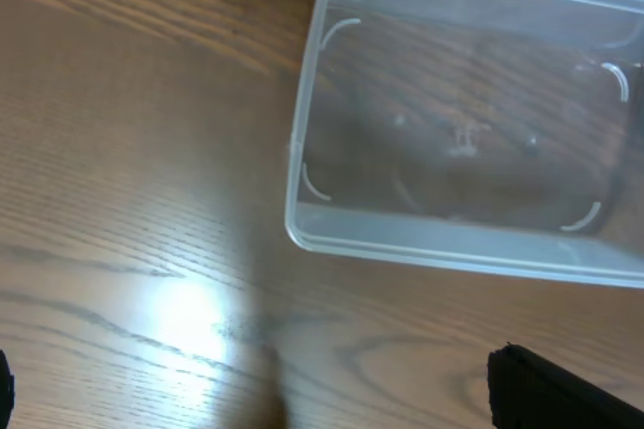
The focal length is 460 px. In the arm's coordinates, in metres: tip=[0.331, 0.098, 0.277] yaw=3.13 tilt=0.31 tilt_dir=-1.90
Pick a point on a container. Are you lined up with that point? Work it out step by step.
Container: pixel (505, 135)
Spot straight below the gripper: (232, 190)
Offset right in the image ~ 0.236 m
Offset up in the image ~ 0.049 m
Image right, in the arm's axes = (cos(yaw), sin(yaw)) = (cos(3.13), sin(3.13)) = (-1.000, 0.012)
Image up, in the arm's axes = (-sin(yaw), cos(yaw)) = (-0.012, -1.000)
Move = offset right * image right + offset up * image up = 0.236 * (-1.000, 0.012) + 0.049 * (-0.012, -1.000) = (-0.237, -0.046) m
Target = tip + move = (0.331, 0.098) + (-0.237, -0.046) = (0.094, 0.052) m
Length of the move = sqrt((-0.237)**2 + (-0.046)**2) = 0.241 m
Lined up (within 0.02 m)? 0.241 >= 0.02, so no
